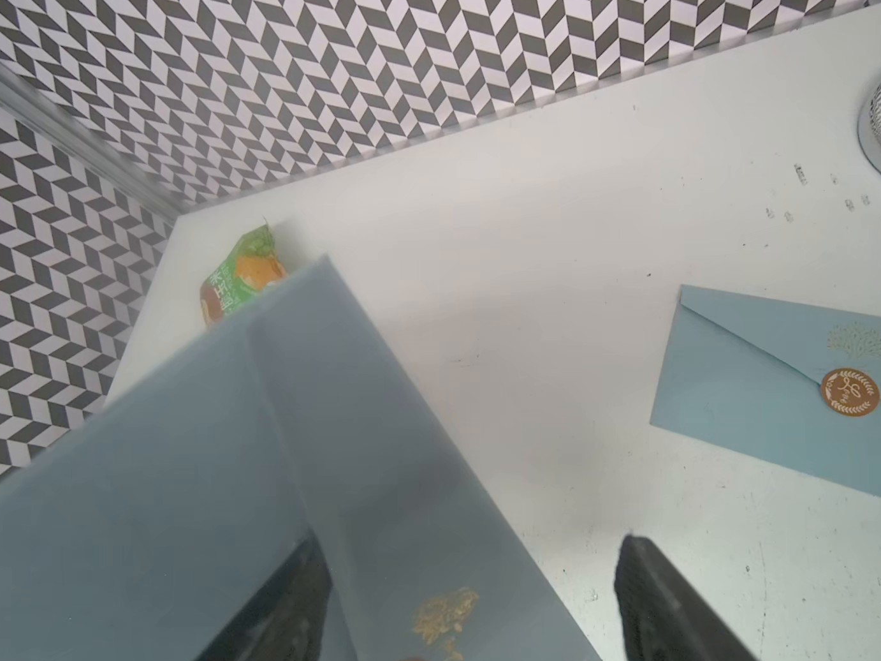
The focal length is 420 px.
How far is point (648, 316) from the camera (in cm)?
34.3
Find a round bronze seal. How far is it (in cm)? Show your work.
Location: (850, 389)
Endpoints: (843, 414), (857, 370)
Size in pixels = √((857 − 843)² + (414 − 370)²) = 46 px
True size ≈ 2.9 cm
Depth = focal length × true size ÷ size in pixels = 420 × 2.9 ÷ 46 = 26.5 cm
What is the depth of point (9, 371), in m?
0.502
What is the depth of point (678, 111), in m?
0.409
